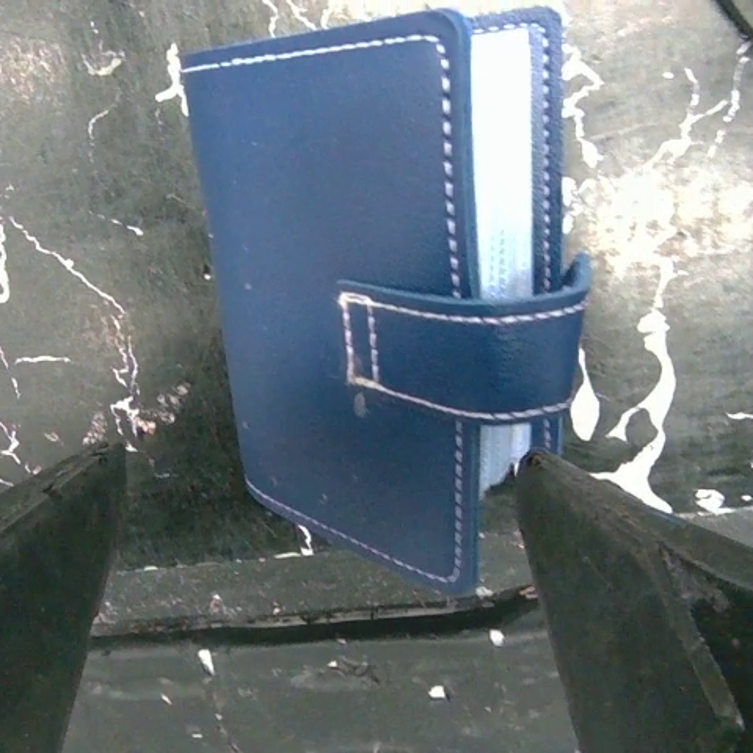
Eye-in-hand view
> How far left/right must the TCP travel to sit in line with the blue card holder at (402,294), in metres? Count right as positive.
0.015
